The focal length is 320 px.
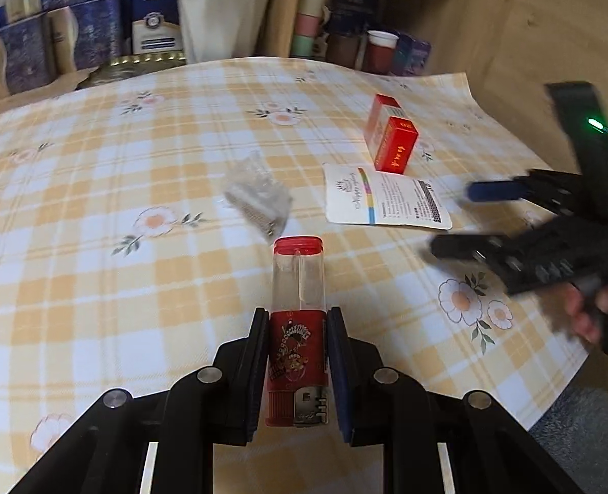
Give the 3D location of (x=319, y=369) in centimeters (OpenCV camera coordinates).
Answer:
(0.6, 4.6, 11.2)

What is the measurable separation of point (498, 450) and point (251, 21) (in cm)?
59.5

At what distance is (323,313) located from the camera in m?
0.12

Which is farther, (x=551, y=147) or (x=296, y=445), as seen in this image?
(x=551, y=147)

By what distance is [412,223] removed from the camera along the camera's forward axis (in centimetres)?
24.3

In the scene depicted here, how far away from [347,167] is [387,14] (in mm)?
791

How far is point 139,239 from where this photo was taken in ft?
0.65

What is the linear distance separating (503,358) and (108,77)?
71.6cm

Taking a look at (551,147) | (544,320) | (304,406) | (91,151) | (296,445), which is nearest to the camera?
(304,406)

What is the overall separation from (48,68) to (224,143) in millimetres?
556

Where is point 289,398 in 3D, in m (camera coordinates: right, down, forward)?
(-0.005, 0.057, 0.109)

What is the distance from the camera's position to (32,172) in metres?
0.22

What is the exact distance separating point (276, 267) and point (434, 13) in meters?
0.81

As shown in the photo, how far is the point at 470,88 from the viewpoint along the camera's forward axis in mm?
642

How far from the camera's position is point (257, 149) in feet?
0.96

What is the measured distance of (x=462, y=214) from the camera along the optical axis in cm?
28.6

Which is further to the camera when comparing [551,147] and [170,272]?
[551,147]

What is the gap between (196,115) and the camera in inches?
12.79

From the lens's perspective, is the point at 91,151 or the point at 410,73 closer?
the point at 91,151

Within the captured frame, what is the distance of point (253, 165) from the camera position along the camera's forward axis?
0.27 meters

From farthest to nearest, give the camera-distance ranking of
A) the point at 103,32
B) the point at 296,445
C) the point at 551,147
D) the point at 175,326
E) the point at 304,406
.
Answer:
the point at 551,147, the point at 103,32, the point at 175,326, the point at 296,445, the point at 304,406

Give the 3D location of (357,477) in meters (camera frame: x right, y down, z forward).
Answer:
(0.027, 0.114, 0.124)

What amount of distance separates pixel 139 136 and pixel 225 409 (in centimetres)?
30.2
